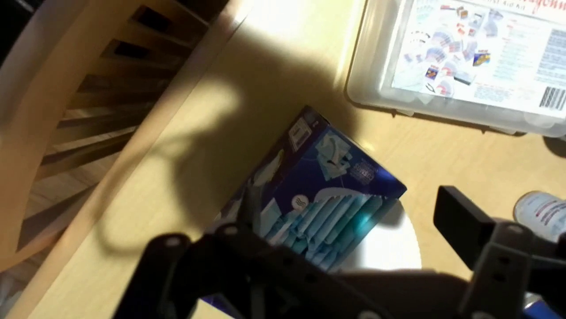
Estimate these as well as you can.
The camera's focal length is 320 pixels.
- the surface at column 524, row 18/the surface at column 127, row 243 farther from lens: the surface at column 127, row 243
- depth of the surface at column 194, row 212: 42.7 centimetres
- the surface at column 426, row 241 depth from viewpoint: 47.5 centimetres
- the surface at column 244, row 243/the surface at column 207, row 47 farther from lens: the surface at column 207, row 47
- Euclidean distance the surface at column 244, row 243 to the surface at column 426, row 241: 43.8 centimetres
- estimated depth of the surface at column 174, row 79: 37.8 centimetres
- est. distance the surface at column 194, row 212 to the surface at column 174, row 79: 16.9 centimetres
